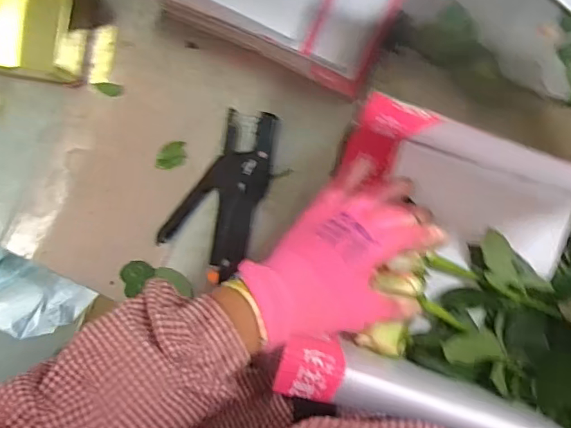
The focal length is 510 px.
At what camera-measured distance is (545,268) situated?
17.60 inches

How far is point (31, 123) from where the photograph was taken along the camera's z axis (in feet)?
1.841

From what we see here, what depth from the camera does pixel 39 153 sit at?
0.567 m

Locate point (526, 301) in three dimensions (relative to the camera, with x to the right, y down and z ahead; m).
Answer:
(0.205, 0.075, 0.436)

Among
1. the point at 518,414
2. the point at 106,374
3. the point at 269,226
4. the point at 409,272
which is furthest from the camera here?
the point at 269,226

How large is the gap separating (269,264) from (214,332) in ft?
0.223

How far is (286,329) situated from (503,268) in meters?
0.200

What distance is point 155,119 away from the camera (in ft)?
1.802

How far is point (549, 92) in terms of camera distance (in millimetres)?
511

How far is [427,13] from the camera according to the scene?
0.515 meters

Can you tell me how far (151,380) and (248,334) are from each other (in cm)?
7.1

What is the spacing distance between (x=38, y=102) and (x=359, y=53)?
1.146 ft

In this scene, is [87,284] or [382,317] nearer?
[382,317]

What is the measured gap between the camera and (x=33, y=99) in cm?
55.4

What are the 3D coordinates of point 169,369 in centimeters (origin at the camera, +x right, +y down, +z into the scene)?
(-7.2, 9.6, 31.7)

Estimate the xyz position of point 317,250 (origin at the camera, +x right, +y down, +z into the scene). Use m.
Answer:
(0.024, 0.027, 0.378)

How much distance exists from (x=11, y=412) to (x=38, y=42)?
0.460 m

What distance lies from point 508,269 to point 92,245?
414 mm

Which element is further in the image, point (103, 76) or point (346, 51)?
point (103, 76)

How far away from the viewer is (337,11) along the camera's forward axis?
17.15 inches

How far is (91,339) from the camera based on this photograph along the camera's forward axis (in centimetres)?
32.5

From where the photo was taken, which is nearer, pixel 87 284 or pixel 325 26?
pixel 325 26

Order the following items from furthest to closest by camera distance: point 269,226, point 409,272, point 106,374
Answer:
1. point 269,226
2. point 409,272
3. point 106,374
